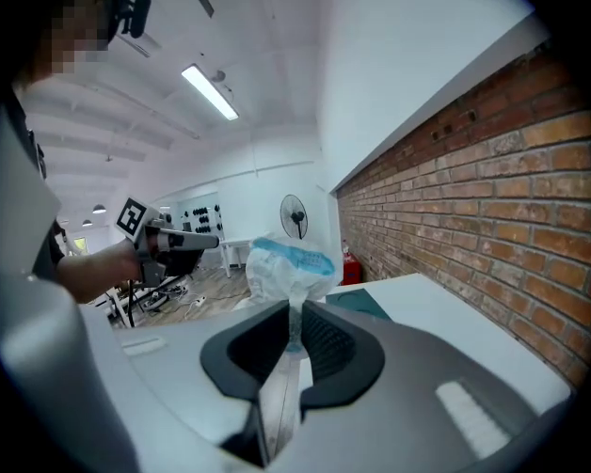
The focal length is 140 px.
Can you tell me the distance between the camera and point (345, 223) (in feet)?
6.959

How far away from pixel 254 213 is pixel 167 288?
7.645 ft

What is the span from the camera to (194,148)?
110.86 inches

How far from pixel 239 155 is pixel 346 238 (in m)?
2.800

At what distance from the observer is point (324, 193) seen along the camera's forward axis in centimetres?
273.1

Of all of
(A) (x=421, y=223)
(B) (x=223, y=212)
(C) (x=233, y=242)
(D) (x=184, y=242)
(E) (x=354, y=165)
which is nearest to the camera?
(D) (x=184, y=242)

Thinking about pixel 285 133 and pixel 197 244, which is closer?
pixel 197 244

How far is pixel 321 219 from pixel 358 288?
7.649ft

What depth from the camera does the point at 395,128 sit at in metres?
0.427

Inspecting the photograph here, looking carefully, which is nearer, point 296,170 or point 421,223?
point 421,223

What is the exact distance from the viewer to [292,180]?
2.760 meters

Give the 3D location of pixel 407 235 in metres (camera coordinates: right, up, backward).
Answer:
(0.633, 0.002, -0.685)

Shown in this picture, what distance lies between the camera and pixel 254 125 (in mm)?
2575

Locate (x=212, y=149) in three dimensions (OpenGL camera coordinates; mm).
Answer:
(-1994, 2057, -2786)

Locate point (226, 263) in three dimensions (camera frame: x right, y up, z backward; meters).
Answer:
(-1.416, -0.564, -2.725)

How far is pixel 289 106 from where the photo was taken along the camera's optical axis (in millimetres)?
2088

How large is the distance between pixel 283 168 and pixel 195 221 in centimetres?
416.9

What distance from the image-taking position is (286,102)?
77.99 inches

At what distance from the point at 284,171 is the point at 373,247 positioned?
2307 mm

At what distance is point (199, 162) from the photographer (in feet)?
9.455

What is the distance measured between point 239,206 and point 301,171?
5.044ft

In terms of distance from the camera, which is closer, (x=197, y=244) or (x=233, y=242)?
(x=197, y=244)

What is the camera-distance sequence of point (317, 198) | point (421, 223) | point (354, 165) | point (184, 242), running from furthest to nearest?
point (317, 198) → point (354, 165) → point (421, 223) → point (184, 242)
